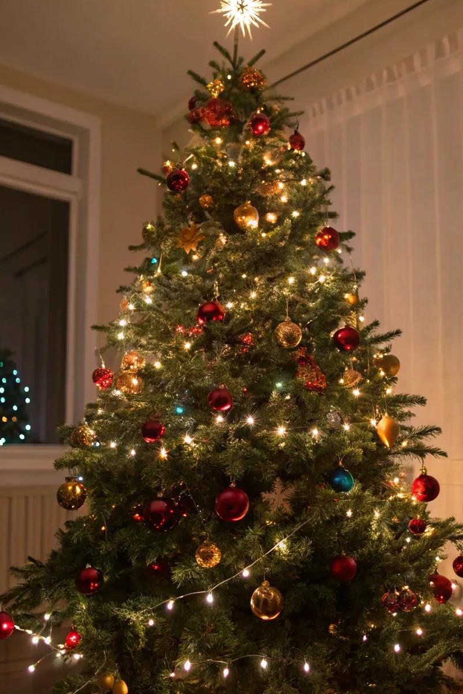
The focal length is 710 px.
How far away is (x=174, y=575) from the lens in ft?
5.70

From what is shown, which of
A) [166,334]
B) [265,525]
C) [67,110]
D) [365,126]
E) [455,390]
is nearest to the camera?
[265,525]

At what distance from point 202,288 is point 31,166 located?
8.34 feet

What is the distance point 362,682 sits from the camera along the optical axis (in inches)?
69.8

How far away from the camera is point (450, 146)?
2.93 metres

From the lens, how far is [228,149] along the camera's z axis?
95.2 inches

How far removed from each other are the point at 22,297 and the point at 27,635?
1947mm

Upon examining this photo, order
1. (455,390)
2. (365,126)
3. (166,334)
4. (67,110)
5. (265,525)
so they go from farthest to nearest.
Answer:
(67,110)
(365,126)
(455,390)
(166,334)
(265,525)

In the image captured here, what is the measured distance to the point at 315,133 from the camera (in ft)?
11.7

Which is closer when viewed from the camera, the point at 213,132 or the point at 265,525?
the point at 265,525

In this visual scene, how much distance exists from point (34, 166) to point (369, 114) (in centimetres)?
209

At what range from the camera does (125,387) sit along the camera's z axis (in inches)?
86.8

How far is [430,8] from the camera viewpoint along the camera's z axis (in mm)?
3141

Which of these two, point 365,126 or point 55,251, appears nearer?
point 365,126

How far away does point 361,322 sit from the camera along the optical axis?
2.63 meters

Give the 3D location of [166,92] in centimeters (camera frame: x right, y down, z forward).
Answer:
(-40, -157, 442)

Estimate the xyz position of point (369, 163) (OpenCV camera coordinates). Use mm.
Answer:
(636, -841, 3283)

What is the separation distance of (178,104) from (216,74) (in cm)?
206

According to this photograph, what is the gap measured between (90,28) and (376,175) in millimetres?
1728

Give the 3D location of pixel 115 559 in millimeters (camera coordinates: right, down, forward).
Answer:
(-335, 612, 2028)

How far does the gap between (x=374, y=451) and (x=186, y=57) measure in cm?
282

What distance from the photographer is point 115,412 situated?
2.16 meters
